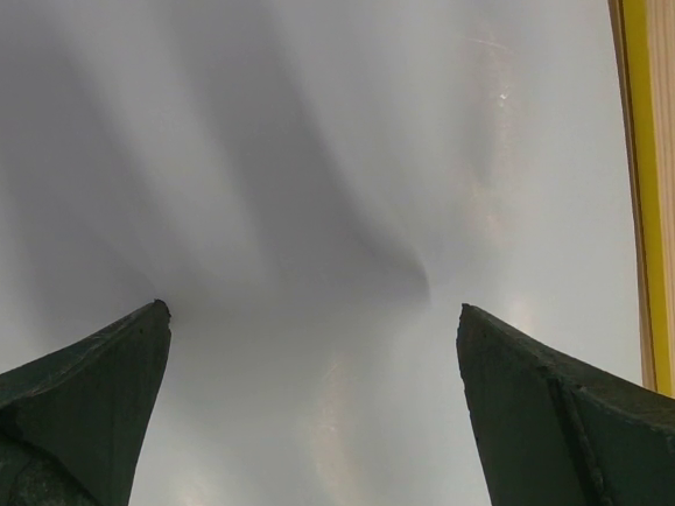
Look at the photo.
<question>Which of the two, point 62,386 or point 366,125, is further from the camera?</question>
<answer>My answer is point 366,125.</answer>
<question>Which of the two, point 485,395 or point 630,334, is further from the camera?</question>
<answer>My answer is point 630,334.</answer>
<question>Which of the two, point 164,41 or point 438,92, is further from the camera?</question>
<answer>My answer is point 438,92.</answer>
<question>If you measured straight from point 366,125 to point 164,41 with a ruler, what would you get, in meters?</question>
<answer>0.058 metres or so.</answer>
<question>Determine the distance from point 62,386 to point 630,334. Measure in meters.</question>
<answer>Close to 0.201 metres.</answer>
<question>How far is it from point 438,92 over to point 382,18, in meters?</question>
<answer>It's about 0.026 metres.</answer>
<question>What distance is point 382,18 from the camera at, in meters?</question>
<answer>About 0.134 metres from the camera.</answer>
